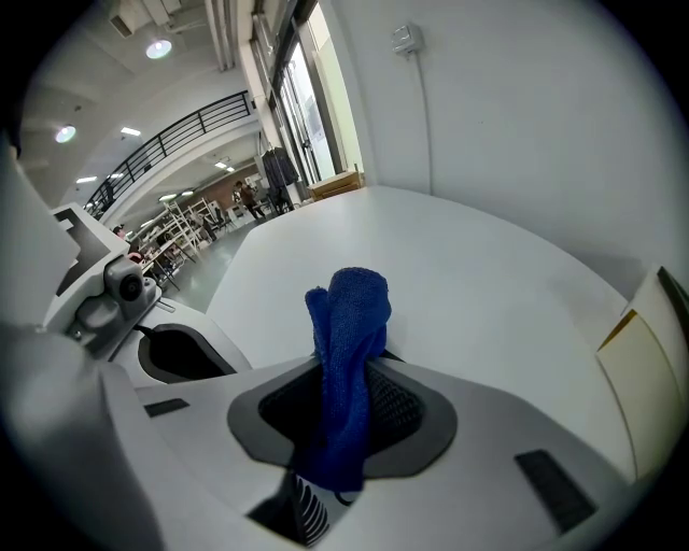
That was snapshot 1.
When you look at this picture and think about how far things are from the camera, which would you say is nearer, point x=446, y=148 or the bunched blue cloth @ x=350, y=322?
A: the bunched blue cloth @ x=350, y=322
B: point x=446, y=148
A

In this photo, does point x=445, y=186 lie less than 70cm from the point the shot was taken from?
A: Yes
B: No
A

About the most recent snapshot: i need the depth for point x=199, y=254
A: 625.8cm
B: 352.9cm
B

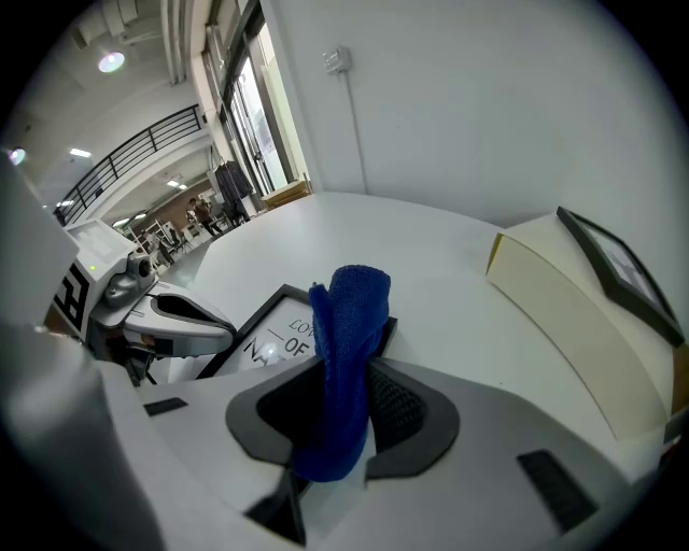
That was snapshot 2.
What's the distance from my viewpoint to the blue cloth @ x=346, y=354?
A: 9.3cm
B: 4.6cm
A

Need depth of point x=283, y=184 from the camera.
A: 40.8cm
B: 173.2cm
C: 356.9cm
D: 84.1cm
B

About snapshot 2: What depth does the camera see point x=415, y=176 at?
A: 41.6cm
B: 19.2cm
A

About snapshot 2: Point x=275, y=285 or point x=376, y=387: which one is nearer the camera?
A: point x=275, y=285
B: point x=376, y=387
B

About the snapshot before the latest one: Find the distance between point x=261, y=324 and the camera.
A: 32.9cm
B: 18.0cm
B

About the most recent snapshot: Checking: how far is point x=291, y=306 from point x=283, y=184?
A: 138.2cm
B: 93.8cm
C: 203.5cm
C

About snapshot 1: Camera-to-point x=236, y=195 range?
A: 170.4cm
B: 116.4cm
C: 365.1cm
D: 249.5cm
C

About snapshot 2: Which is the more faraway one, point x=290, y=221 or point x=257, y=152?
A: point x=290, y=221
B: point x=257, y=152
B

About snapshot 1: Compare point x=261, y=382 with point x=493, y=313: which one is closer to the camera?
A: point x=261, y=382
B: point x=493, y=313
A

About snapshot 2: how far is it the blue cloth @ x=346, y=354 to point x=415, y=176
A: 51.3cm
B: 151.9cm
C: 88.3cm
A

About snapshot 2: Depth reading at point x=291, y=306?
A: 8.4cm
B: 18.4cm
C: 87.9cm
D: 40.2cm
B

